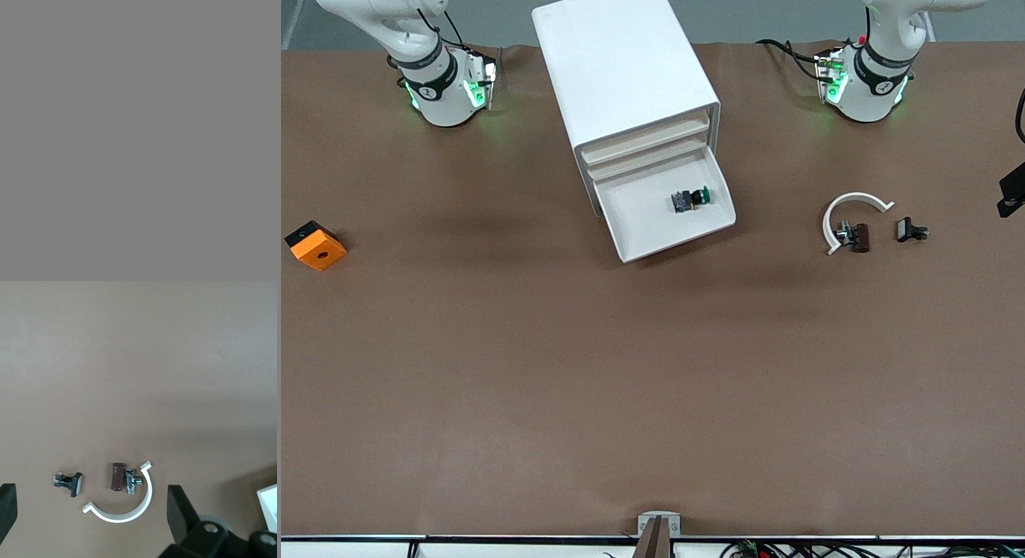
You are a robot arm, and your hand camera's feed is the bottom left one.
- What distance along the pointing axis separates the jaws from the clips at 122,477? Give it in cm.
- Around 42.2 cm forward.
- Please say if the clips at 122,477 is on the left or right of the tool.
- I'm going with right.
